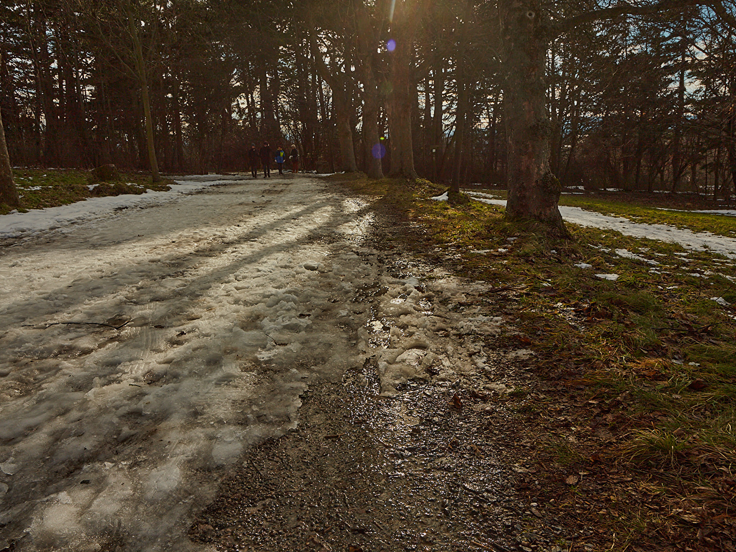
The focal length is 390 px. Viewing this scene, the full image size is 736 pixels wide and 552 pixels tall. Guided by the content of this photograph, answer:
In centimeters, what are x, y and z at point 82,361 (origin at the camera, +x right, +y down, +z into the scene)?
(-190, 57, 259)

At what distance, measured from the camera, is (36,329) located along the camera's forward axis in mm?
3006

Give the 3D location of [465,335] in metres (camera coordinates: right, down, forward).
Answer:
(0.76, 0.46, 3.07)

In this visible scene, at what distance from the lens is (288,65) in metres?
26.9

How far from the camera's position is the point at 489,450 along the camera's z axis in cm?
190

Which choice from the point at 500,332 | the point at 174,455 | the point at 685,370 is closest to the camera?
the point at 174,455

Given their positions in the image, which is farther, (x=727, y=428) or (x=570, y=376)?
(x=570, y=376)

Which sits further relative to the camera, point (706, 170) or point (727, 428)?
point (706, 170)

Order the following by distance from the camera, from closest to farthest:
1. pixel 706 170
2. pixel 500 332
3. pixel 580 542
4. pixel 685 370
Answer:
pixel 580 542 → pixel 685 370 → pixel 500 332 → pixel 706 170

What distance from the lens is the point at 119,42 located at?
566 inches

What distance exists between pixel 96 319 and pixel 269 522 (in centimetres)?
258

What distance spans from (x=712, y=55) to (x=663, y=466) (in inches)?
653

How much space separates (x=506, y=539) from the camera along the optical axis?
144cm

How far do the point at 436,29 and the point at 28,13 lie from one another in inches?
533

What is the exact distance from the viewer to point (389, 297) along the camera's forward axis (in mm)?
3812

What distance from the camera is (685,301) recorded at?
3.65 metres

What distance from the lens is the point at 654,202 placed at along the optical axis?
21451mm

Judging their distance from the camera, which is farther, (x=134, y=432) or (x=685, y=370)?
(x=685, y=370)

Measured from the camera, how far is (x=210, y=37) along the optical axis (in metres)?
21.5

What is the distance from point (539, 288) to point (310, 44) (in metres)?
21.3

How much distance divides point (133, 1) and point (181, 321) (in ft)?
54.6

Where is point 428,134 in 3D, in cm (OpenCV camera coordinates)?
(441, -1036, 2858)

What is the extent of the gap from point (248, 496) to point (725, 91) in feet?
89.4
